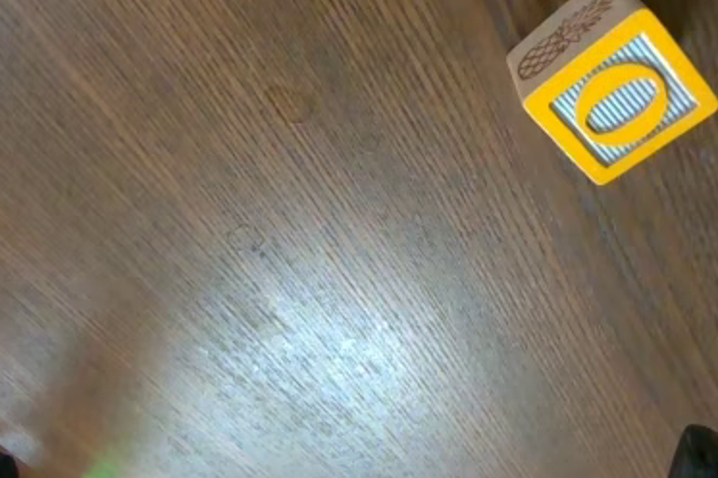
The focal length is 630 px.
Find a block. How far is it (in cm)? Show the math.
Pixel: (615, 91)
Endpoints: (550, 15), (660, 147)
Size in pixels = √((660 − 550)² + (147 − 15)²) = 172 px
Physical size ≈ 3.9 cm
Distance = focal length × physical size / size in pixels = 630 × 3.9 / 172 = 14.3 cm
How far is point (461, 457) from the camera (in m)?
0.262
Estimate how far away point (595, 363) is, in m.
0.220
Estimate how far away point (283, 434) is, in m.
0.267
